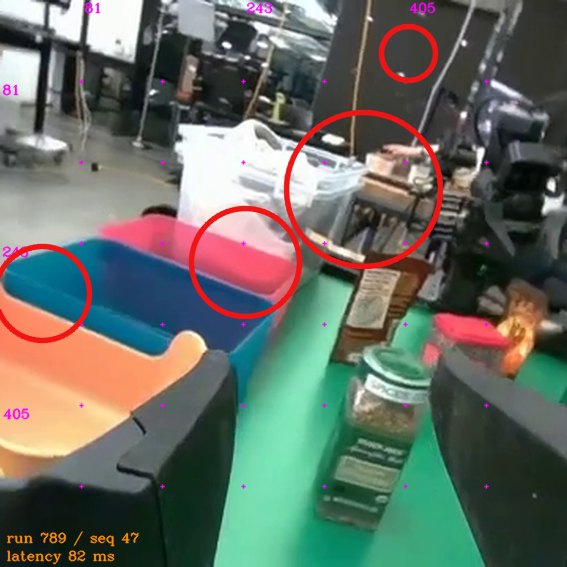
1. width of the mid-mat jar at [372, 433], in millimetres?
44 mm or so.
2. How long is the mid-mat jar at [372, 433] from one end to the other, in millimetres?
Roughly 113 mm.
